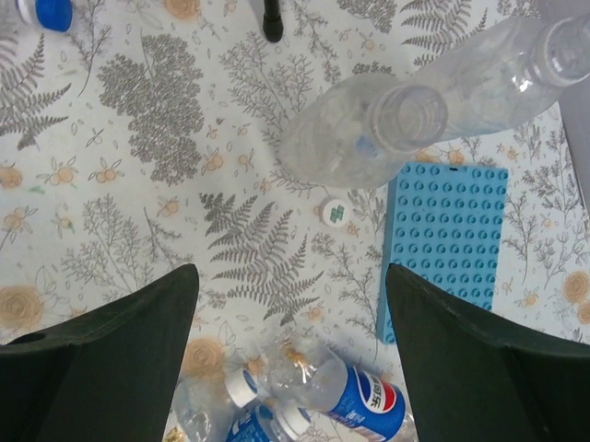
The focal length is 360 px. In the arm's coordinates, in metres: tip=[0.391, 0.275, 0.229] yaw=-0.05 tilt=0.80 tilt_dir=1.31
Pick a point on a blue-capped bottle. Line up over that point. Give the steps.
Blue-capped bottle: at (48, 14)
Where the gripper would land: (250, 224)
Gap right in the picture ≈ -0.149 m
Gap up in the picture ≈ 0.164 m
Picture right, in the arm's axes = (cos(yaw), sin(yaw)) = (cos(-0.05), sin(-0.05)) = (0.999, -0.050)
Picture up, in the arm's axes = (-sin(yaw), cos(yaw)) = (0.050, 0.999)
Move = gap right × picture right + gap up × picture up = -0.149 × (0.999, -0.050) + 0.164 × (0.050, 0.999) = (-0.141, 0.171) m
Goal = tip + move = (0.391, 0.275) + (-0.141, 0.171) = (0.250, 0.446) m
Length of the move = √((-0.141)² + 0.171²) = 0.222 m
Lined up already (within 0.02 m)? 0.222 ≥ 0.02, so no
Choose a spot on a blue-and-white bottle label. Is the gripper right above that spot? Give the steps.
Blue-and-white bottle label: at (371, 405)
Where the gripper would land: (250, 224)
Gap right in the picture ≈ 0.107 m
Gap up in the picture ≈ -0.168 m
Picture right, in the arm's axes = (cos(yaw), sin(yaw)) = (cos(-0.05), sin(-0.05)) = (0.999, -0.050)
Picture up, in the arm's axes = (-sin(yaw), cos(yaw)) = (0.050, 0.999)
Move = gap right × picture right + gap up × picture up = 0.107 × (0.999, -0.050) + (-0.168) × (0.050, 0.999) = (0.098, -0.173) m
Goal = tip + move = (0.391, 0.275) + (0.098, -0.173) = (0.489, 0.102) m
Length of the move = √(0.098² + (-0.173)²) = 0.199 m
Lined up (within 0.02 m)? 0.199 ≥ 0.02, so no
